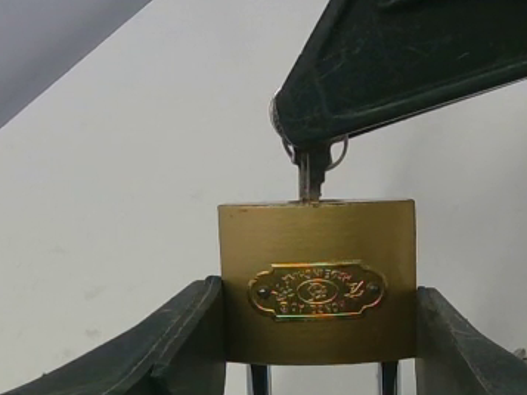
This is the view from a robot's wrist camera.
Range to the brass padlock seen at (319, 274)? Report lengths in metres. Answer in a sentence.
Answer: Along the camera's viewing axis, the brass padlock seen at (319, 274) is 0.14 m out.
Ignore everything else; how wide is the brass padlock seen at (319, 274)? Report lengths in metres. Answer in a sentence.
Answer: The brass padlock seen at (319, 274) is roughly 0.05 m across.
